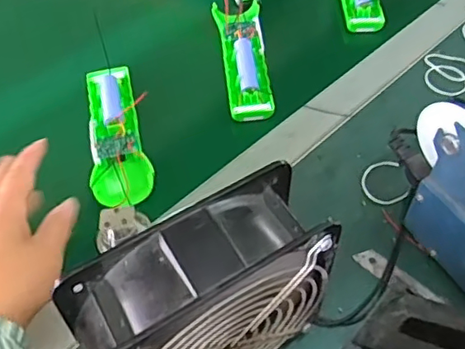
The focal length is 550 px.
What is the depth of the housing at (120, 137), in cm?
50.6
